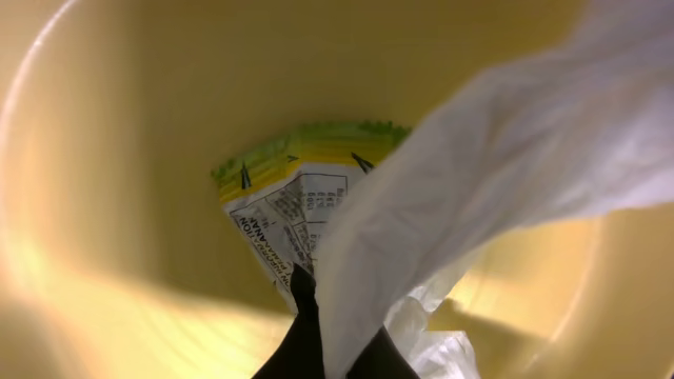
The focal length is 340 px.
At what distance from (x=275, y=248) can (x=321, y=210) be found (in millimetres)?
18

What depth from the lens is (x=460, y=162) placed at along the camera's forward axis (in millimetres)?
89

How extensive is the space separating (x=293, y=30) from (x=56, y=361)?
0.112 metres

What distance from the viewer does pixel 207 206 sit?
96 millimetres

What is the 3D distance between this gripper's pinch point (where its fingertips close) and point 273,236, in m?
0.027

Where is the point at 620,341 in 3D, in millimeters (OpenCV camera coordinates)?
(77, 41, 91)

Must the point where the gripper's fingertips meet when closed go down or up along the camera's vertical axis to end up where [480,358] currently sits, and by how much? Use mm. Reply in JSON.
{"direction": "down", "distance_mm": 18}

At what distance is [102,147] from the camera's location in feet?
0.278

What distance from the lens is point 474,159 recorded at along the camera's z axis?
89mm

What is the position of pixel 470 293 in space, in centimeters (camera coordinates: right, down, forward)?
(4.0, 3.1, 10.1)

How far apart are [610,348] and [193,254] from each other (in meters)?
0.117

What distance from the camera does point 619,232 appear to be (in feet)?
0.303

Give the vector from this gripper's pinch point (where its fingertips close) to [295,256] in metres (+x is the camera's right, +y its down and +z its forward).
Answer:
(-0.011, -0.016, 0.001)

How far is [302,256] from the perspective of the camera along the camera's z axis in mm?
95

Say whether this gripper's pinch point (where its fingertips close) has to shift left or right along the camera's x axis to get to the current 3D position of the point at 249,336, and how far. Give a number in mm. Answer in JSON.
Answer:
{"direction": "left", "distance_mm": 25}

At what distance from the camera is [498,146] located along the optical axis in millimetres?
89

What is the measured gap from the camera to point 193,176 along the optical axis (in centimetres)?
9.2

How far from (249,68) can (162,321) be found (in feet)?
0.249

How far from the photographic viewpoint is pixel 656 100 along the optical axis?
0.084m

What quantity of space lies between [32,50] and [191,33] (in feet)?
0.109

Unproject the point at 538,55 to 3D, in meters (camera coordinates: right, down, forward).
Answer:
(0.051, -0.033, 0.084)

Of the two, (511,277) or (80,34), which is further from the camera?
(511,277)
